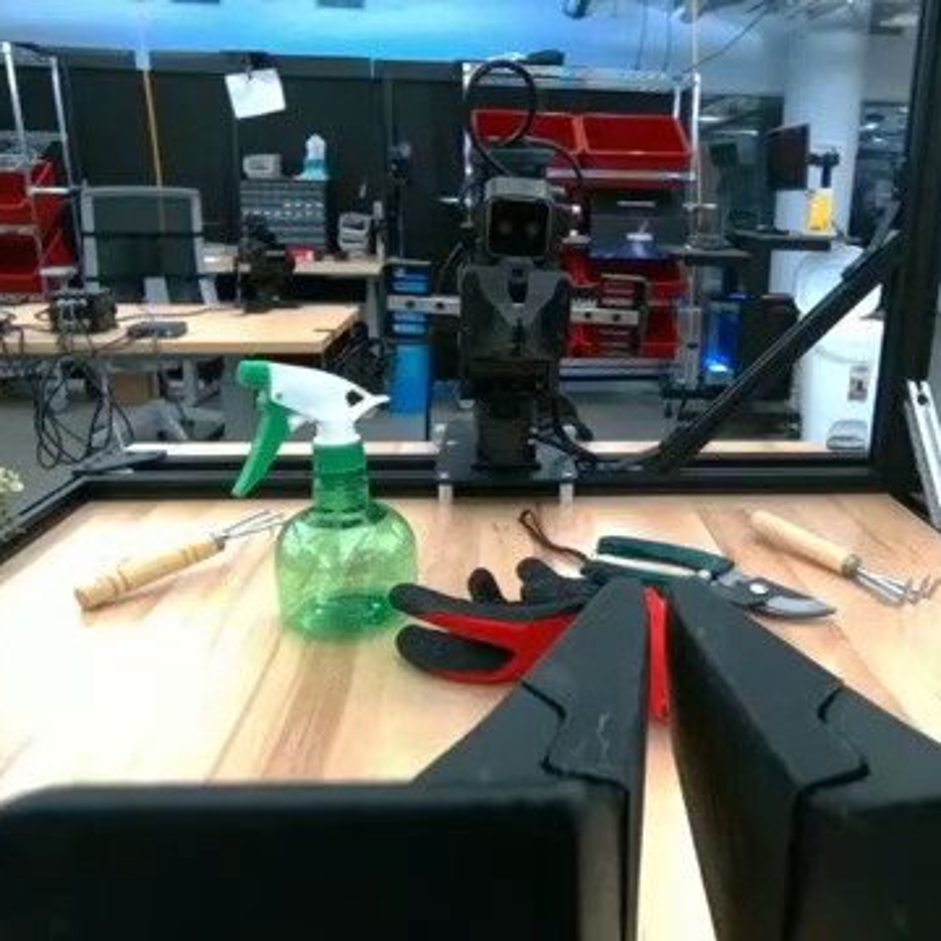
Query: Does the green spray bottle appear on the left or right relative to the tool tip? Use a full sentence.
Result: Relative to my fingers, the green spray bottle is on my left.
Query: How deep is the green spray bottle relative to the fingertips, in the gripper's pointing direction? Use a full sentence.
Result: Projected onto the approach axis, the distance from the fingertips to the green spray bottle comes to 35.9 centimeters.
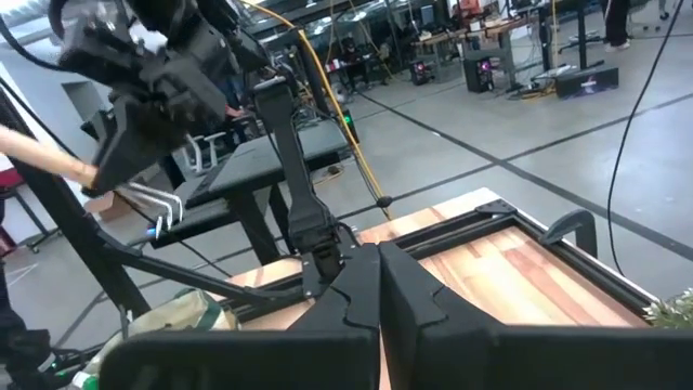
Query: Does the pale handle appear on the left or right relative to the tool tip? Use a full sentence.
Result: Relative to my fingers, the pale handle is on my left.
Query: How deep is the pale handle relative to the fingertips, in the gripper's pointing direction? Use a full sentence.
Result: Projected onto the approach axis, the distance from the fingertips to the pale handle comes to 17.2 centimeters.
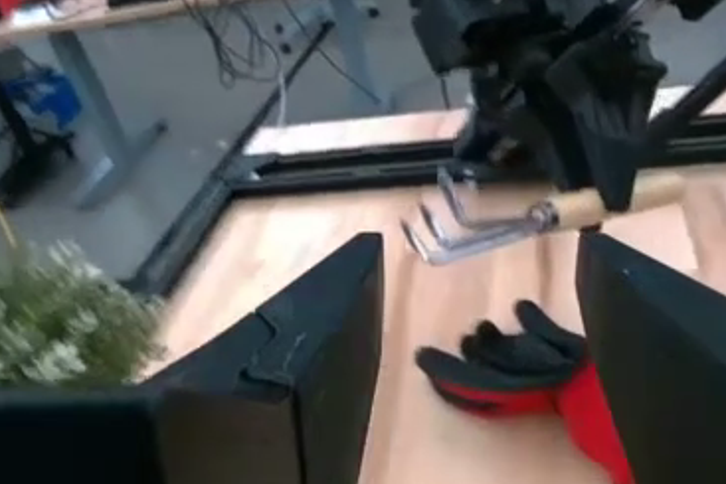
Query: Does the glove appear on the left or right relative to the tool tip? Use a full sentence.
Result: Relative to my fingers, the glove is on my right.
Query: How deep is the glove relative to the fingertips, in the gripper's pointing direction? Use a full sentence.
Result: Projected onto the approach axis, the distance from the fingertips to the glove comes to 27.7 centimeters.
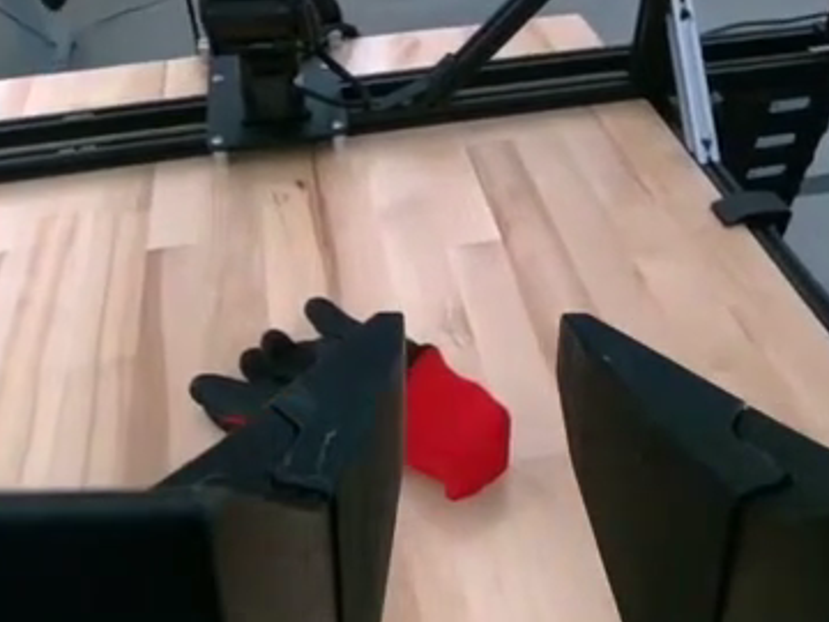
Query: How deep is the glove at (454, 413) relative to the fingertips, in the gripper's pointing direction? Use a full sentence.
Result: Projected onto the approach axis, the distance from the fingertips to the glove at (454, 413) comes to 26.2 centimeters.
